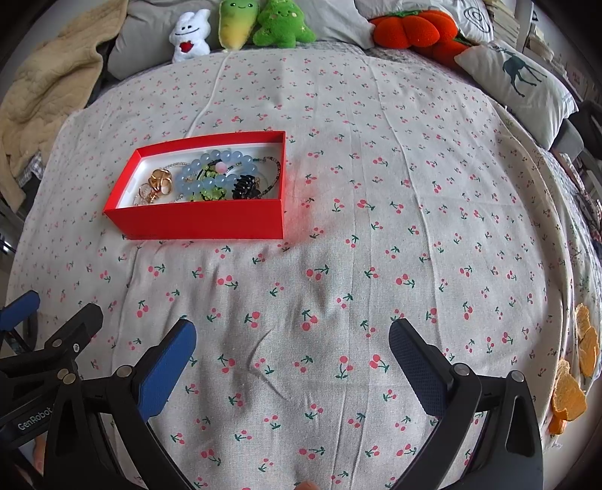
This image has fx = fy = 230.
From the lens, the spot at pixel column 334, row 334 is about 17 centimeters away.
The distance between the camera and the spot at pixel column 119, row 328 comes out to 17 centimeters.
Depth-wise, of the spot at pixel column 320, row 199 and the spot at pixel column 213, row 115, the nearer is the spot at pixel column 320, row 199.
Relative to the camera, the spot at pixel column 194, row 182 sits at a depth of 19 centimeters.
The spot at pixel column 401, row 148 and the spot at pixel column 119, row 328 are 39 centimeters apart.
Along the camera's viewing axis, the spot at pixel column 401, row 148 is 26 centimeters out.
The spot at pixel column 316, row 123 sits 28 centimeters from the camera.
